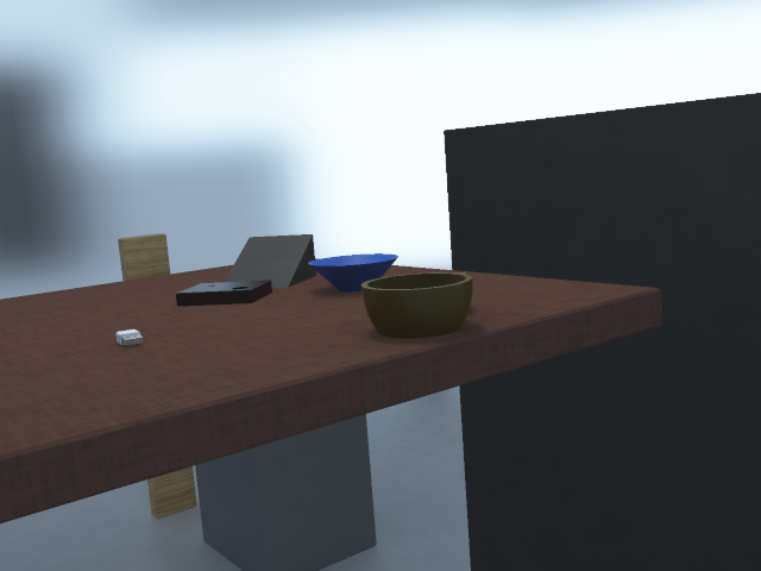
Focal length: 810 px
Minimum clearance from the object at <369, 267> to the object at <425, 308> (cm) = 12.7
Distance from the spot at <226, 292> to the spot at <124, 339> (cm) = 16.1
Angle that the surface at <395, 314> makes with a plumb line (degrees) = 14
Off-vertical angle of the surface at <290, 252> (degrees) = 59
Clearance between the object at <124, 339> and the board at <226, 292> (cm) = 13.3
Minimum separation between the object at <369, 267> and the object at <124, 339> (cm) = 18.3
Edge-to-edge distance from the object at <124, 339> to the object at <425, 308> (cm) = 15.3
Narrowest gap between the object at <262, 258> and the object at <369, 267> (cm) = 4.6
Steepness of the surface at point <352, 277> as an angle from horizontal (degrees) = 46
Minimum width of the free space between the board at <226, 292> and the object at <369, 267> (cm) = 4.2
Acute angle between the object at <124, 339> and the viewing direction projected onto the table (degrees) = 29
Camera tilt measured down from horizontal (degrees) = 8
